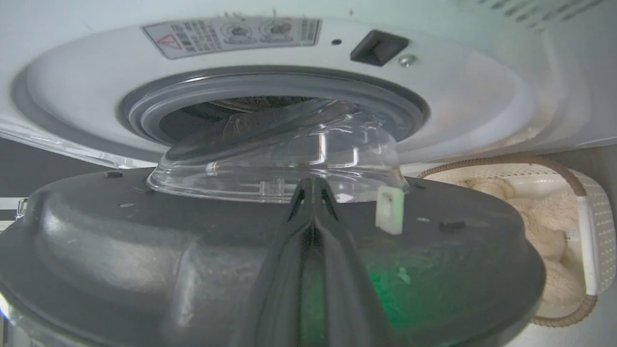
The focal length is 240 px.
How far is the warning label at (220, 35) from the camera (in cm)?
10.6
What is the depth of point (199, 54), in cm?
11.3
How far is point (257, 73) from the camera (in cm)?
13.4
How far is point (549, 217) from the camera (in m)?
0.357
